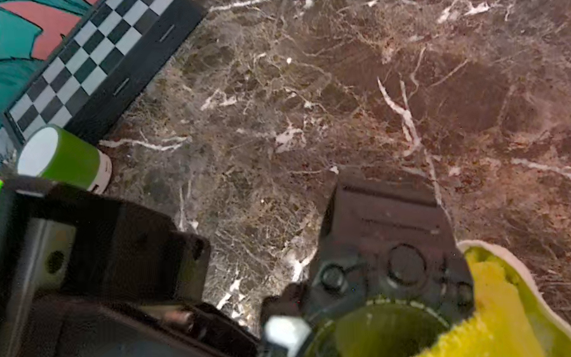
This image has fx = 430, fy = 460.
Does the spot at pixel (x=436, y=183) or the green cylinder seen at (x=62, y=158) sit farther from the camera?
green cylinder seen at (x=62, y=158)
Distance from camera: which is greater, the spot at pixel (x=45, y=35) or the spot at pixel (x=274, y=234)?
spot at pixel (x=45, y=35)
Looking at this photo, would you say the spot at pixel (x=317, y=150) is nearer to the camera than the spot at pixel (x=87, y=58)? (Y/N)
Y.
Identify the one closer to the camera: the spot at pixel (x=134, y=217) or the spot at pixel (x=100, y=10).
spot at pixel (x=134, y=217)
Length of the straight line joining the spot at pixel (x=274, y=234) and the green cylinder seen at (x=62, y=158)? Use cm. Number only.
23
